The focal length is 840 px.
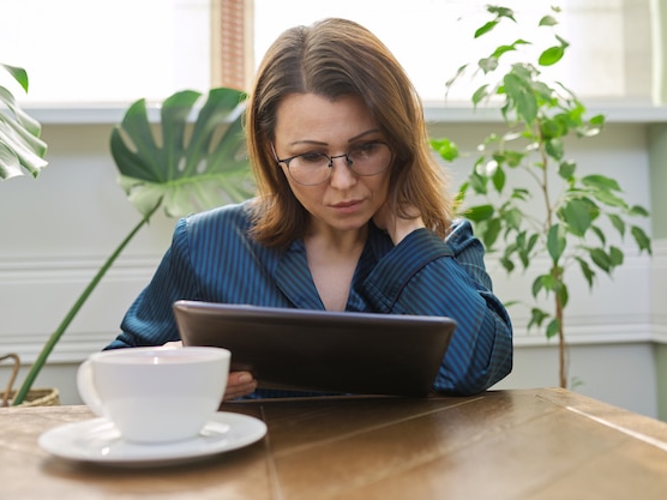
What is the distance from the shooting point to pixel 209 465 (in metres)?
0.62

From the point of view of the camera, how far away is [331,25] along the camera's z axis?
1385 millimetres

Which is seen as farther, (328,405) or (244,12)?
(244,12)

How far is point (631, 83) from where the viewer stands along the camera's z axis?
244cm

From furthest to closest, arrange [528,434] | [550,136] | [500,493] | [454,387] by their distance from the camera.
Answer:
[550,136] > [454,387] > [528,434] > [500,493]

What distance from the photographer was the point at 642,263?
241cm

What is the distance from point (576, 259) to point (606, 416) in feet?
4.63

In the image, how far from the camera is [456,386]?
43.6 inches

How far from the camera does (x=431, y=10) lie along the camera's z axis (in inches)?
94.2

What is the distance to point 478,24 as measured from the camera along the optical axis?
2381mm

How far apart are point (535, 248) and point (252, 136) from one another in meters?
1.17

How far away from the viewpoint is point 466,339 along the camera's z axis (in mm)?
1208

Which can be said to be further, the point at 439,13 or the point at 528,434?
the point at 439,13

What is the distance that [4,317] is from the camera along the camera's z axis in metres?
2.23

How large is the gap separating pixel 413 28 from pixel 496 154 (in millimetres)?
552

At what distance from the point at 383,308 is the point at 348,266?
175 millimetres

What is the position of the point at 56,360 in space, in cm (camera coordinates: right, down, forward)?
(-74, 30, 225)

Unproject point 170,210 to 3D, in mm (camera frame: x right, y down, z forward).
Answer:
(-395, -96, 2045)

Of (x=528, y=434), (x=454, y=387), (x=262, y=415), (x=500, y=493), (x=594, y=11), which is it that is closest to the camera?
(x=500, y=493)

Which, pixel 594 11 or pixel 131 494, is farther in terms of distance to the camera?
pixel 594 11

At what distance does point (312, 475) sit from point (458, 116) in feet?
6.11

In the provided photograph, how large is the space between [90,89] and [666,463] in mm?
2051

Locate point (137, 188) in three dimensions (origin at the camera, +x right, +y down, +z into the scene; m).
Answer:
(-0.49, -0.15, 2.13)
